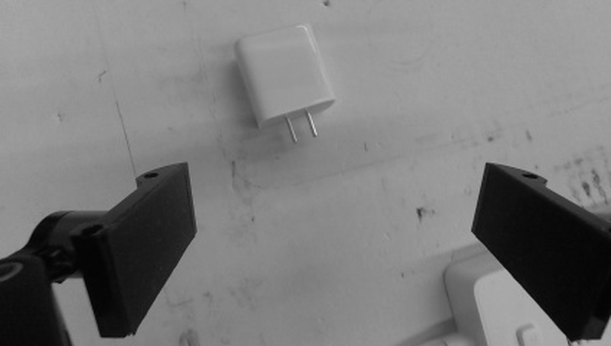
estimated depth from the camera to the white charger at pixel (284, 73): 0.179 m
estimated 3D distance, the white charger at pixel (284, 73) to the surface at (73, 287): 0.169 m
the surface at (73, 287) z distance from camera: 0.175 m
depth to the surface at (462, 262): 0.209 m
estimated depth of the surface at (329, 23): 0.211 m
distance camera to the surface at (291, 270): 0.195 m
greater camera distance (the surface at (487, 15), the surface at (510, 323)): the surface at (487, 15)
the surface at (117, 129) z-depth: 0.185 m
